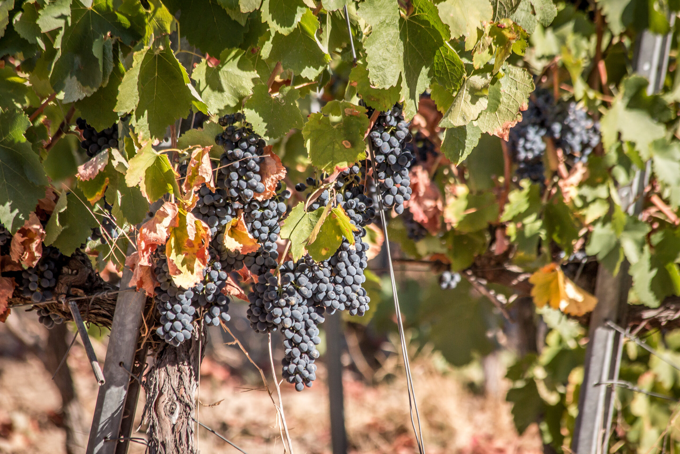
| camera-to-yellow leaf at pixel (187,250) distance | 0.863 m. |
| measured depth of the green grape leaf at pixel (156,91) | 0.851 m. |
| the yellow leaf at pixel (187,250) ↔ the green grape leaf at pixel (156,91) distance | 0.223 m. |
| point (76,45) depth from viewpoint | 0.837 m. |
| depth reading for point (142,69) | 0.840 m. |
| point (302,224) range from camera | 0.886 m. |
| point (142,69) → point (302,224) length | 0.305 m. |
